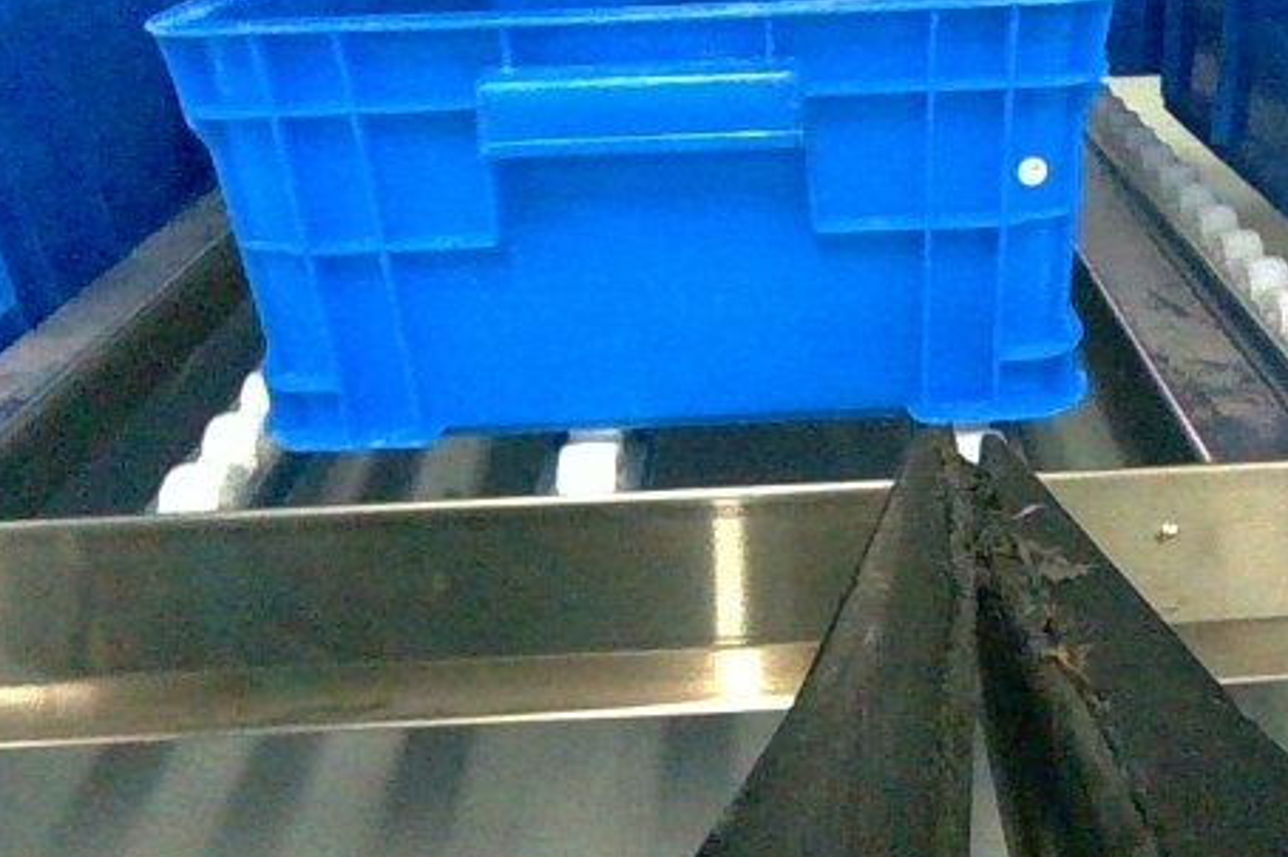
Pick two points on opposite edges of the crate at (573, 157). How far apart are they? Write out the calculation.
Real size: about 29.4 cm
Opposite edges: (219, 172), (1078, 137)
Size in the image = sqrt((1078 - 219)^2 + (172 - 137)^2) = 860 px
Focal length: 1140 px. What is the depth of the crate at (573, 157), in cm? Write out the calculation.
Distance = focal length * real size / size in the image = 1140 * 29.4 / 860 = 39.0 cm
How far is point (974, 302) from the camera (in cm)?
41.4
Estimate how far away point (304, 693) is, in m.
0.383
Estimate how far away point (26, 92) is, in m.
0.529
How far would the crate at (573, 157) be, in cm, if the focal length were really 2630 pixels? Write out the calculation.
Distance = focal length * real size / size in the image = 2630 * 29.4 / 860 = 89.9 cm
